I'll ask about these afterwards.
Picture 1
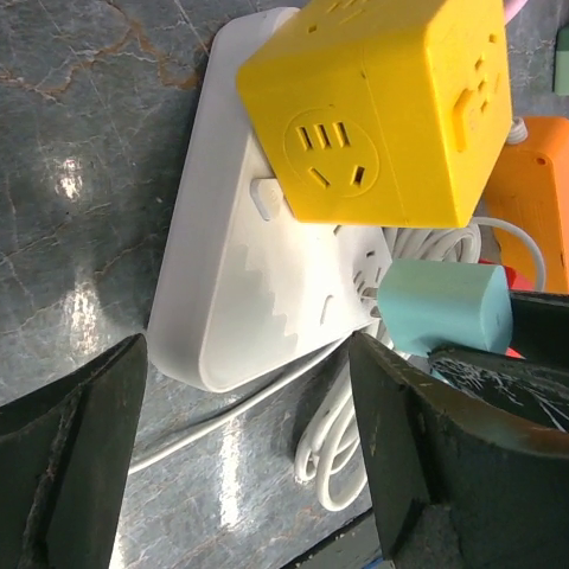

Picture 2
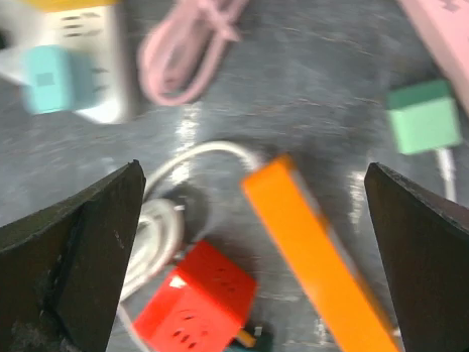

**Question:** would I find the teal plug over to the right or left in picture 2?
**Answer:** left

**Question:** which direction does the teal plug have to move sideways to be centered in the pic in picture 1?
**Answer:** left

